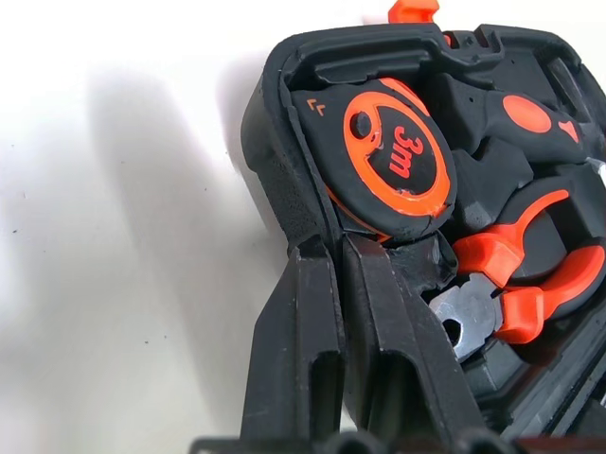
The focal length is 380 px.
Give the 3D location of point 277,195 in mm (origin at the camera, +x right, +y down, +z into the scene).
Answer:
(-7, -10, 110)

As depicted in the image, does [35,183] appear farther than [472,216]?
No

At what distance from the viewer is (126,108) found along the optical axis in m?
0.115

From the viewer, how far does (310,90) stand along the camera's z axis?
11.8cm

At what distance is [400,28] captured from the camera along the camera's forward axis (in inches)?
5.13

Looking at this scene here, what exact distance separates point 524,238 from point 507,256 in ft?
0.071

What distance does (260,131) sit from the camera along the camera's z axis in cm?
10.6

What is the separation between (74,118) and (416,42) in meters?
0.117

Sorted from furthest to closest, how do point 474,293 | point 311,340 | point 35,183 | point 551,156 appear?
point 551,156
point 474,293
point 35,183
point 311,340

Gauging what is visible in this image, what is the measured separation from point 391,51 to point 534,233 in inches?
3.69

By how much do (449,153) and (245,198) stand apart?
0.070m

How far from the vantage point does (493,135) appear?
0.152m

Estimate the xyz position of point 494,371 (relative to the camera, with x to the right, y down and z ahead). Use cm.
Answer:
(6.2, 4.7, 12.0)

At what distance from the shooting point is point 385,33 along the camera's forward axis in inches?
4.93

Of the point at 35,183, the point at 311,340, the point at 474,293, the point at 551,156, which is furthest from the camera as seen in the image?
the point at 551,156

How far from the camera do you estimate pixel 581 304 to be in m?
0.148

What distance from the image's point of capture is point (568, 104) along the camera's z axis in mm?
193

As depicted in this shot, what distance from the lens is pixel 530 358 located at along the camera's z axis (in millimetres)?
132

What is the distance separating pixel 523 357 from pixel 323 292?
10.3cm

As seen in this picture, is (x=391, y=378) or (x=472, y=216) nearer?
(x=391, y=378)

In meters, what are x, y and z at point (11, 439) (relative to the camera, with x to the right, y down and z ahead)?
(-0.065, 0.047, 0.082)

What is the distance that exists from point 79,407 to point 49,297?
0.028 meters

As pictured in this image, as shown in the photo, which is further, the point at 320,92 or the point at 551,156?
the point at 551,156
